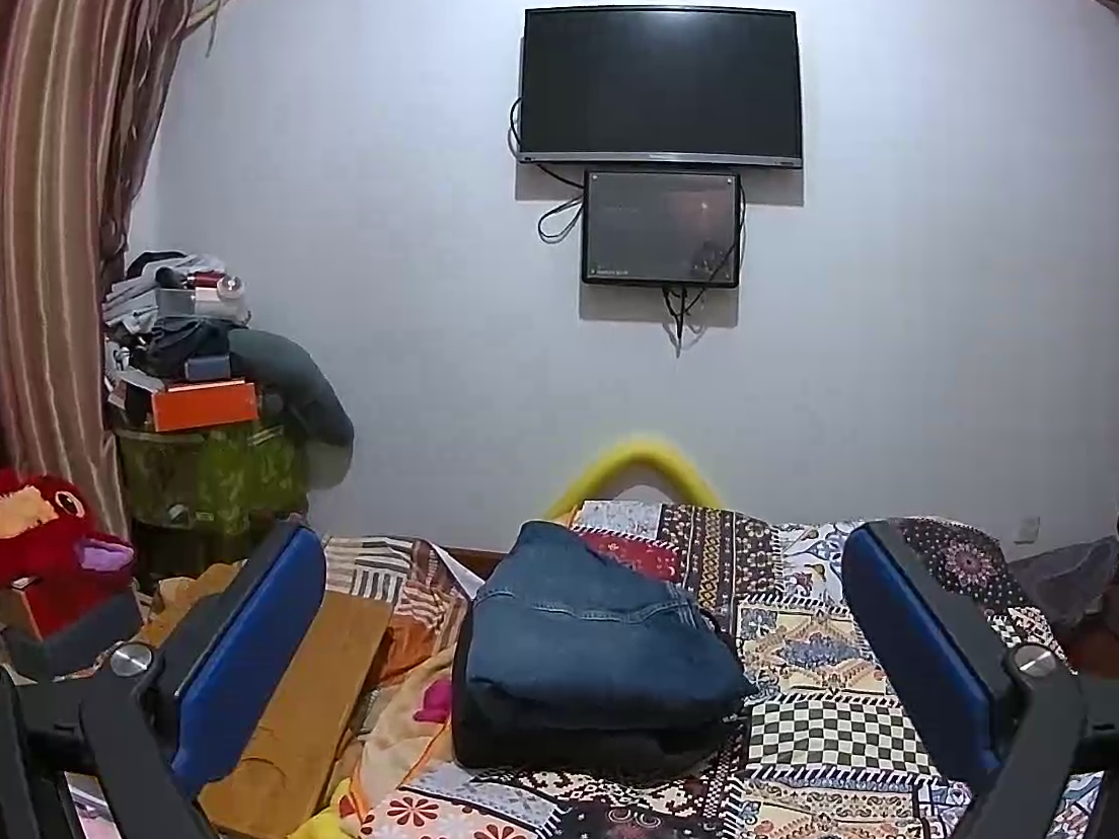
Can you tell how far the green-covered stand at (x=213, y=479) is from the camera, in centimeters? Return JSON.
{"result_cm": 130.8}
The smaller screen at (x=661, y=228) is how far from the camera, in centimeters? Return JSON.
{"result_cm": 148.7}
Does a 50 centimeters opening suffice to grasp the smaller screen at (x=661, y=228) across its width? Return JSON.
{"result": true}
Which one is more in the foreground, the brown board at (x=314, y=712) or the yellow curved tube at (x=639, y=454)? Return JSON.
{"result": "brown board"}
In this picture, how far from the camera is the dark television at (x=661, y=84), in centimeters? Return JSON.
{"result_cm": 145.0}
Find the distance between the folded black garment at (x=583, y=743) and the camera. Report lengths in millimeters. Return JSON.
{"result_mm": 449}
